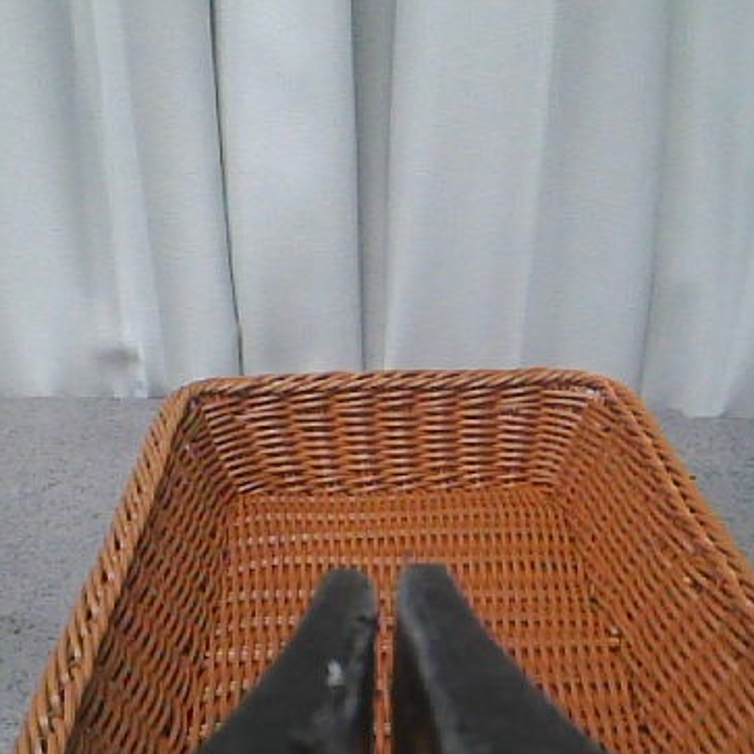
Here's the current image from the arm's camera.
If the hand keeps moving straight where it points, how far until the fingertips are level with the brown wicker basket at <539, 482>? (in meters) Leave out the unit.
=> 0.394
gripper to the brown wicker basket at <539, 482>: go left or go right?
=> right
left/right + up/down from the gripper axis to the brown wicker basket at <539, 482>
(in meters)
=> right by 0.089, down by 0.160
